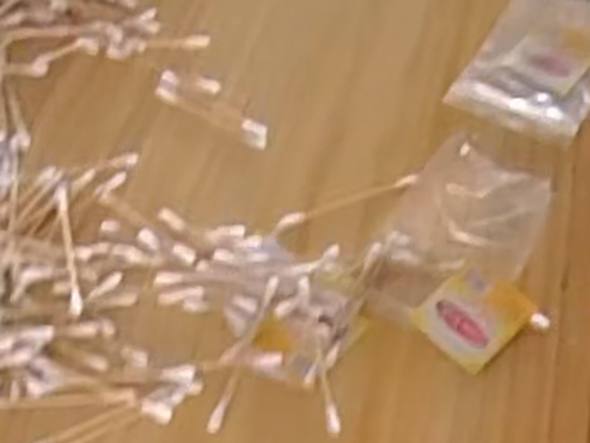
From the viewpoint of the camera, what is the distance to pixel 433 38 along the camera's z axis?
57.7cm

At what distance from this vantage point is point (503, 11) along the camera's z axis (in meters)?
0.581

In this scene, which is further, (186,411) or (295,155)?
(295,155)

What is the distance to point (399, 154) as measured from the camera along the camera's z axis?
0.546 m

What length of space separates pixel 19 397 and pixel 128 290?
0.068m

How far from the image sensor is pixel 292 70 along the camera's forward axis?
22.43 inches

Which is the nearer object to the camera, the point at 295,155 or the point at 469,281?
the point at 469,281

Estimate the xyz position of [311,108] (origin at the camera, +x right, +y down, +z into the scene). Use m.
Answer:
(0.008, -0.060, 0.560)

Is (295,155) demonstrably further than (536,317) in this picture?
Yes

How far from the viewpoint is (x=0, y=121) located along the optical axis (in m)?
0.584

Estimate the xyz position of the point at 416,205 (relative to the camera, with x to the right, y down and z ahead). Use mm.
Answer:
(58, -8, 513)

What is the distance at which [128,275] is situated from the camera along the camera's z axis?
1.675 ft

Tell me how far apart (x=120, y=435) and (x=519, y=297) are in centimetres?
18.6

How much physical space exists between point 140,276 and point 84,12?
0.185 m

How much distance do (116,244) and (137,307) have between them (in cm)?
3.9

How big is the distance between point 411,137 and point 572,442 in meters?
0.177

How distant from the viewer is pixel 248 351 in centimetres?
48.2

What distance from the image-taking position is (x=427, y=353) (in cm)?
47.6

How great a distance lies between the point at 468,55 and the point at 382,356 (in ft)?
0.607

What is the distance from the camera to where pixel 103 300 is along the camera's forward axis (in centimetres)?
50.5

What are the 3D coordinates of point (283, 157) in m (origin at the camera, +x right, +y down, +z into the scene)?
(-0.006, -0.033, 0.551)
